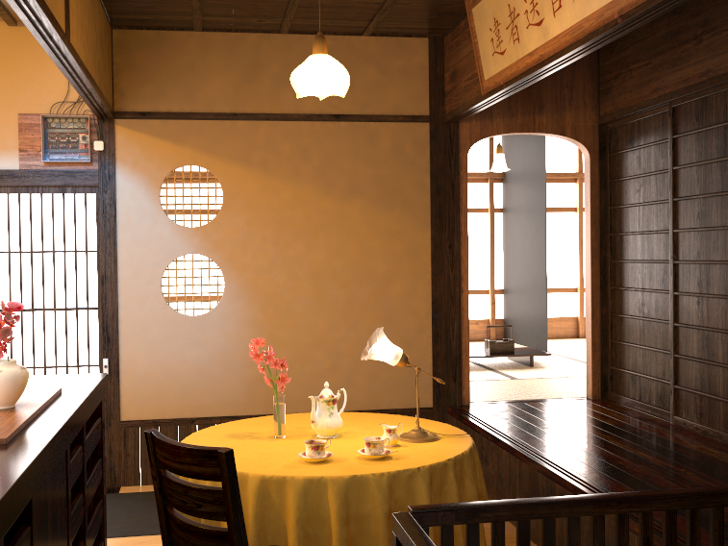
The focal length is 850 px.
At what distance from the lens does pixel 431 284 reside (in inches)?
236

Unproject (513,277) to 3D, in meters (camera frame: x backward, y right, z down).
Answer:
(-10.22, 1.78, 0.05)

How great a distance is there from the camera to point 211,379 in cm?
574

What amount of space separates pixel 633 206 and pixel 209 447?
13.6ft

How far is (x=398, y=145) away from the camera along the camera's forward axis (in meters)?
5.95

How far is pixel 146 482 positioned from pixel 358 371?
1.60 m

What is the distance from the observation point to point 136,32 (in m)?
5.61

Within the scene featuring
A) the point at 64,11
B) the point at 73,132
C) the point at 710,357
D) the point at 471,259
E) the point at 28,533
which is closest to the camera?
the point at 28,533

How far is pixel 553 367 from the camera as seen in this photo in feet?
26.3

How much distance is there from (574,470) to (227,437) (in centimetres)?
172

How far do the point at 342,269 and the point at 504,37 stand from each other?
199cm

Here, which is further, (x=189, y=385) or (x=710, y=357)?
(x=189, y=385)

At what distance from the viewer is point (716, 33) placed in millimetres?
4798

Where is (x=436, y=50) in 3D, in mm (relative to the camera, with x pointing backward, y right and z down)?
(-5975, 503, -1557)

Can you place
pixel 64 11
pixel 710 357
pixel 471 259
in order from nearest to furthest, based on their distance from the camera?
pixel 64 11 < pixel 710 357 < pixel 471 259

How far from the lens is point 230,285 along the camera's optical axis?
575 cm

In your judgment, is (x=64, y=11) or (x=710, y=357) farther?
(x=710, y=357)

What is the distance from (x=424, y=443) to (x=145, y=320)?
2.62 metres

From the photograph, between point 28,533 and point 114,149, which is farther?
point 114,149

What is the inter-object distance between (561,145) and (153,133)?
10.9 meters

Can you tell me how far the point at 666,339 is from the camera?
5490 mm

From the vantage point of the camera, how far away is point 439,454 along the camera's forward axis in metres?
3.53

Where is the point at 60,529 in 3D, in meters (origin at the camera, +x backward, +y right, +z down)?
(-2.82, -1.01, 0.85)
